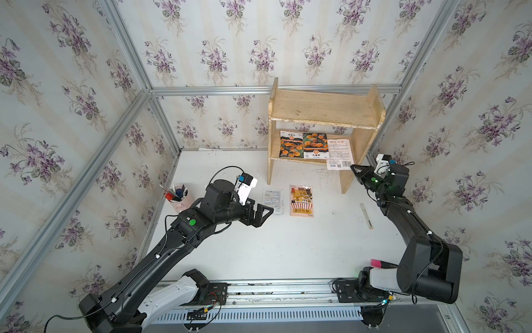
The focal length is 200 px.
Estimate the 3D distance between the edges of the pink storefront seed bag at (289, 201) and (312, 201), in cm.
11.8
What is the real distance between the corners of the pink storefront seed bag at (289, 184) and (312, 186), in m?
0.119
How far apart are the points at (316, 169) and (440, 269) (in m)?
0.719
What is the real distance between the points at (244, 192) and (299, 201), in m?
0.465
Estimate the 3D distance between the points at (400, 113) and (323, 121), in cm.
55.8
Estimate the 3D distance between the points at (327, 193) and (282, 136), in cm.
37.3
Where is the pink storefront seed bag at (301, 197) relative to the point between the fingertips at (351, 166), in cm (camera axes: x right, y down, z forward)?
-18.8, 15.6, 15.7
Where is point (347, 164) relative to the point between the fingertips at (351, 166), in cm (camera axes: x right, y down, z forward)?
-1.2, -0.5, 1.1
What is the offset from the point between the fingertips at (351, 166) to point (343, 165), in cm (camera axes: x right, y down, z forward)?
-3.0, -0.2, 1.0
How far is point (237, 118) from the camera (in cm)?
110.8
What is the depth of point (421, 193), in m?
0.906
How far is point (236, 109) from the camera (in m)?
1.069
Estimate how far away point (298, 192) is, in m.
1.031
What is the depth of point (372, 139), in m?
0.751
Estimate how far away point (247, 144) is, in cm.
125.2
